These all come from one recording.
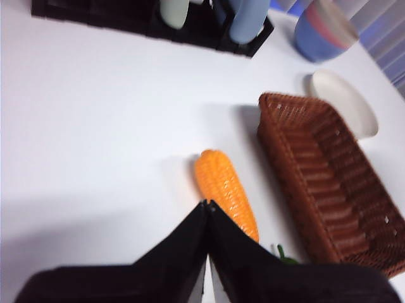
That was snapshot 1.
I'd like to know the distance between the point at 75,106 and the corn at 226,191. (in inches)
8 inches.

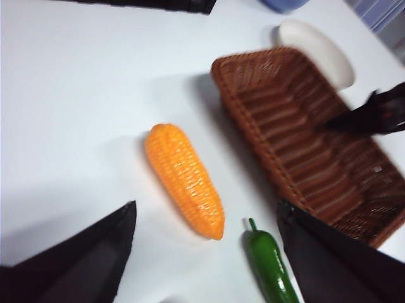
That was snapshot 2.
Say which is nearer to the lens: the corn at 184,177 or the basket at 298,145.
The corn.

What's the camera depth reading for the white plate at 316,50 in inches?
26 inches.

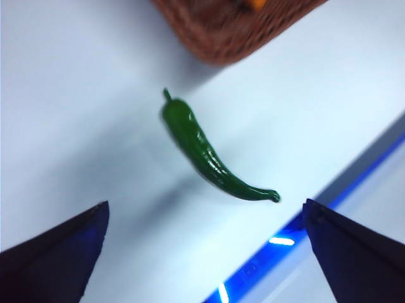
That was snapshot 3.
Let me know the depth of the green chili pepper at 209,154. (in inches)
12 inches.

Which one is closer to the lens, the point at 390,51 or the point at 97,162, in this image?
The point at 97,162.

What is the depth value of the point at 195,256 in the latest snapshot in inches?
12 inches.

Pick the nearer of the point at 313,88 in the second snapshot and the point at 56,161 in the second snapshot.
The point at 56,161 in the second snapshot.

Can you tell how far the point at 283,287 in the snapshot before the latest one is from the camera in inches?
11 inches.

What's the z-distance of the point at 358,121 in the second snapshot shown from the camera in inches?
16 inches.

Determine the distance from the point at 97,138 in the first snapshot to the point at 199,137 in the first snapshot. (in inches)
6 inches.

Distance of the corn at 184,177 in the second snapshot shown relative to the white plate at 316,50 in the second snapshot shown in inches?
21 inches.

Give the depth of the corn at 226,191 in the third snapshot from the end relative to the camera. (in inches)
13 inches.

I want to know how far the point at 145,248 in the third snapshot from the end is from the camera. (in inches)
12 inches.

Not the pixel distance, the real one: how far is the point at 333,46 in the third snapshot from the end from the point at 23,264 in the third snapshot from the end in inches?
28 inches.

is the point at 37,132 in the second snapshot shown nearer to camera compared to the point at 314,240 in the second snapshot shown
No.

